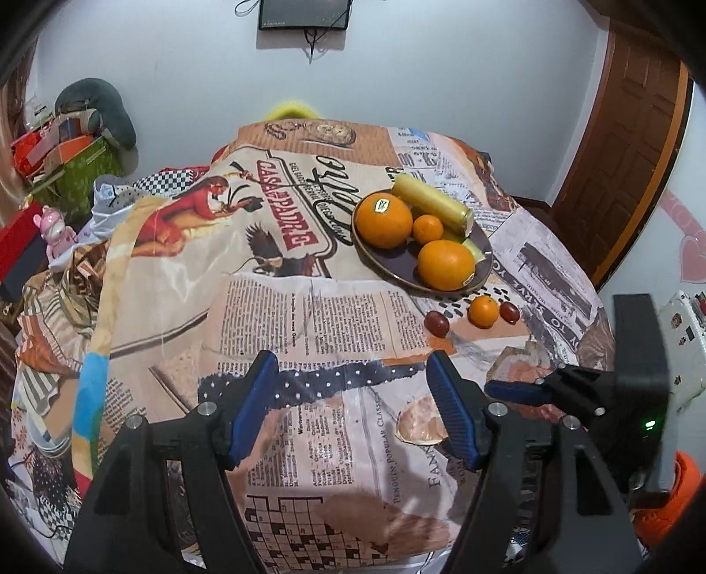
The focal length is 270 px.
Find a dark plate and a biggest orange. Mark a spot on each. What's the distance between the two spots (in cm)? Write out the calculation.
Dark plate: pixel (396, 264), depth: about 30.8 cm
Biggest orange: pixel (383, 218), depth: about 28.2 cm
Gap in the image plane: about 5.0 cm
Depth gap = 30.8 - 28.2 = 2.6 cm
Distance = sqrt(gap in the image plane^2 + depth gap^2) = sqrt(5.0^2 + 2.6^2) = 5.6 cm
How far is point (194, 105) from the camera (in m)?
0.934
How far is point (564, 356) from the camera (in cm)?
26.3
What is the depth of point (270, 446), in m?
0.159
